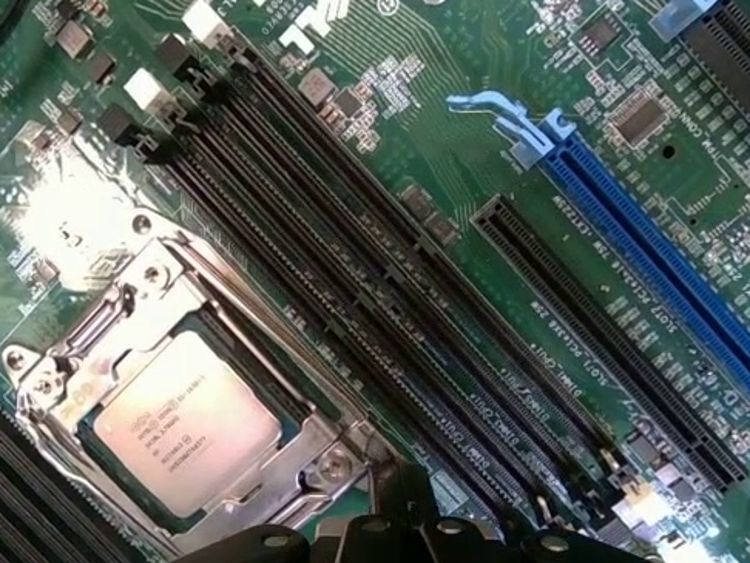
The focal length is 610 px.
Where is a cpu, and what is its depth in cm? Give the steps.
Pixel: (187, 420)
Edge pixels: (137, 377), (237, 477)
Apparent size = sqrt((237 - 137)**2 + (477 - 377)**2) = 141 px
Real size ~ 3.8 cm
Depth = focal length * real size / apparent size = 610 * 3.8 / 141 = 16.4 cm
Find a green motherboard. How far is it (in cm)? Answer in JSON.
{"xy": [469, 40], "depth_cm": 14.2}
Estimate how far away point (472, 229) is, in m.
0.150
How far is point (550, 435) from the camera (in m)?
0.153
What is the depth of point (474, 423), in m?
0.155
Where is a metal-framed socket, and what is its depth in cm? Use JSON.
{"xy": [62, 398], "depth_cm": 16.7}
